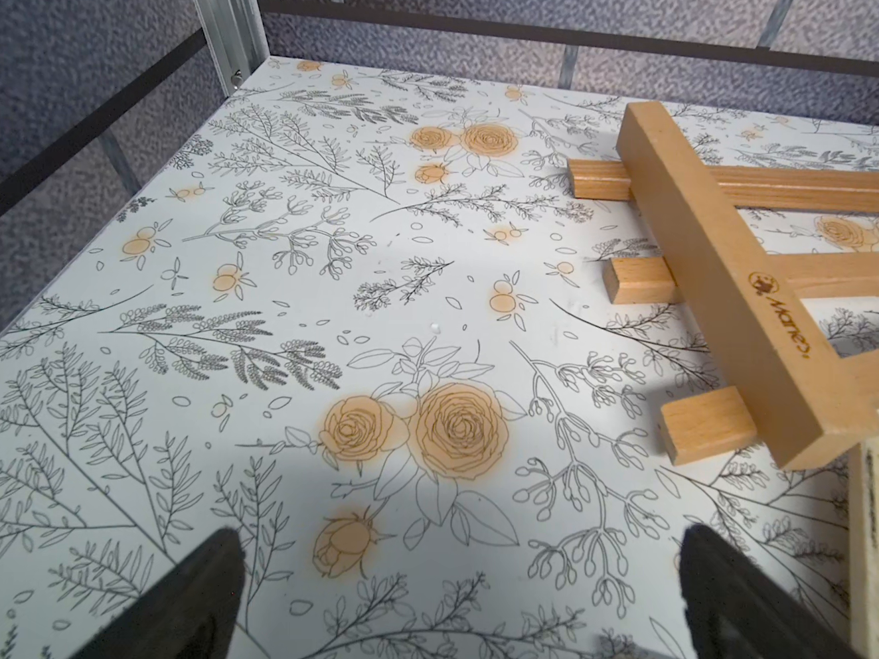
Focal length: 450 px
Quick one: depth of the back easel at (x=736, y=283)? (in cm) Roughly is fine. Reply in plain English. Estimated at 17cm.
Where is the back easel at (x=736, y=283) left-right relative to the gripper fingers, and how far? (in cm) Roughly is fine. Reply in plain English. Maybe 11cm right.
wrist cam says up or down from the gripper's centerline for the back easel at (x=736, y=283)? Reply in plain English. It's up.
